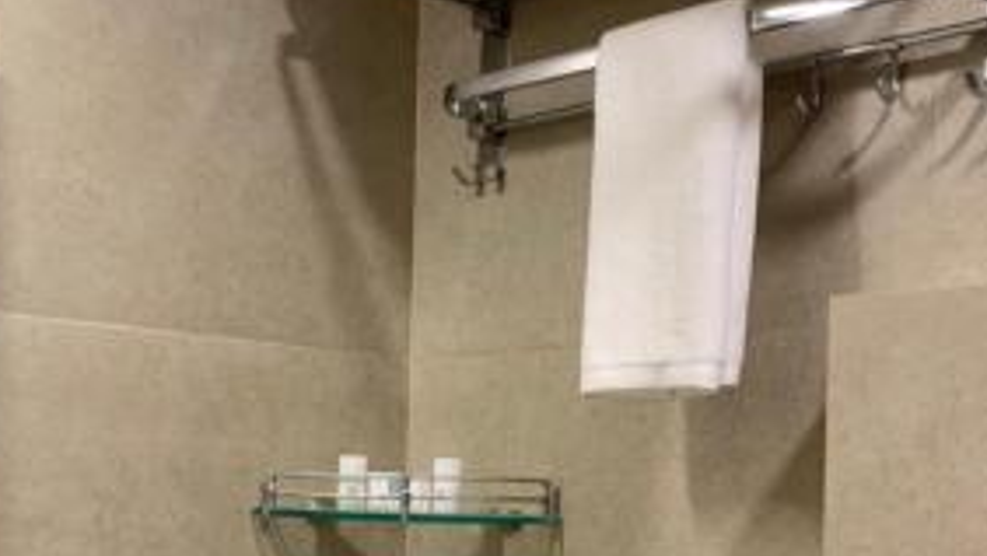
Prompt: How far does the folded white towel at x=673, y=204 lie from the point of view of this shot? Roughly is fine.
Response: 1.5 meters

Prompt: distance from the glass shelf at x=414, y=501 to the folded white towel at x=673, y=204? Roughly is fine.
Response: 0.4 meters

Prompt: please estimate depth for the glass shelf at x=414, y=501
Roughly is fine.
Response: 1.7 meters

Prompt: Guess how far the spot at x=162, y=159 is from the lens. Roughly is fine.
Response: 1.6 meters

Prompt: is the camera less than 2 meters away from the spot at x=656, y=194
Reply YES or NO.
Response: YES

Prompt: So how far away from us is the spot at x=190, y=431 in this picture? Roughly is fine.
Response: 1.7 meters

Prompt: Give me the depth of the spot at x=960, y=498. Roughly is fine.
Response: 1.4 meters

